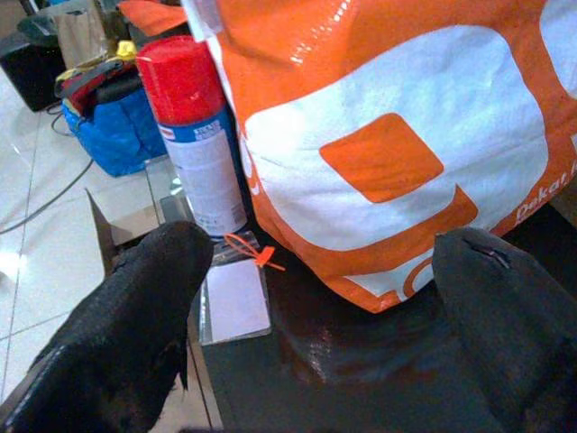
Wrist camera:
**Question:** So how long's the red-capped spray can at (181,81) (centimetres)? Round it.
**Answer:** around 19 cm

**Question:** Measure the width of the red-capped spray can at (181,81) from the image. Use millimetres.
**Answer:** About 59 mm, judging by the image.

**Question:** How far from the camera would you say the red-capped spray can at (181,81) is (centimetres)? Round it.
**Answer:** Approximately 28 cm.

